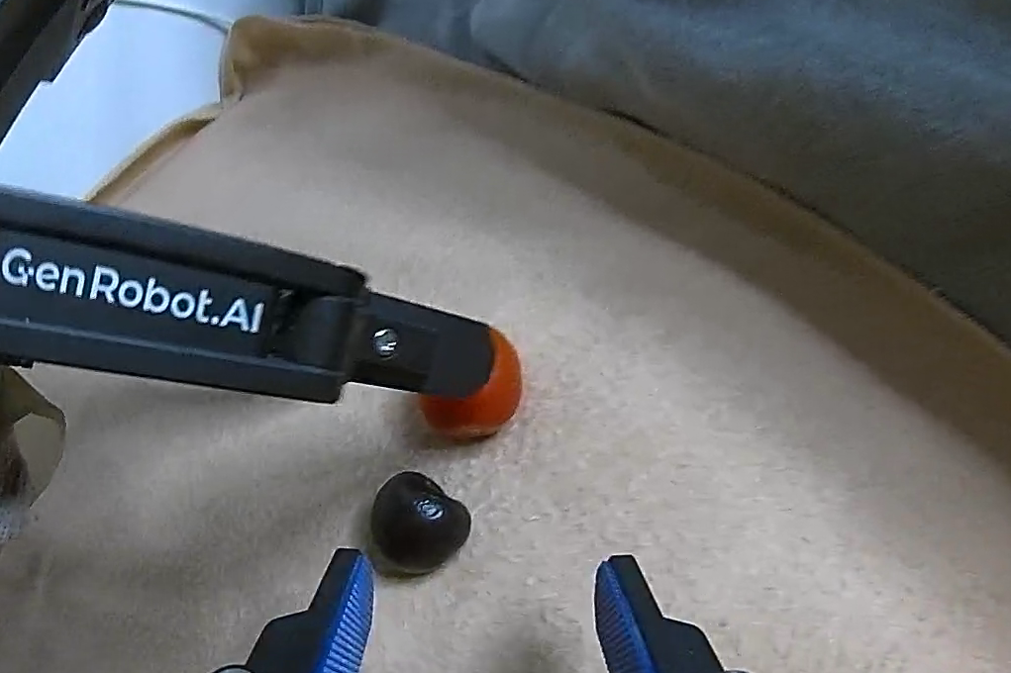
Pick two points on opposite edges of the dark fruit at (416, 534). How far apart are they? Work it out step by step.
Actual span ≈ 2.7 cm
Edges: (373, 500), (449, 560)
Apparent span = √((449 - 373)² + (560 - 500)²) = 97 px
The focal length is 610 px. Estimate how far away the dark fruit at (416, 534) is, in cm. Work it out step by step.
Depth = focal length · actual span / apparent span = 610 · 2.7 / 97 = 17.0 cm
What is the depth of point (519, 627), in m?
0.159
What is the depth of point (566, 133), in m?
0.233
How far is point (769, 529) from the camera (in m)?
0.154
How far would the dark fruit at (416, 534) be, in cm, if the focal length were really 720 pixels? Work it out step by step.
Depth = focal length · actual span / apparent span = 720 · 2.7 / 97 = 20.0 cm
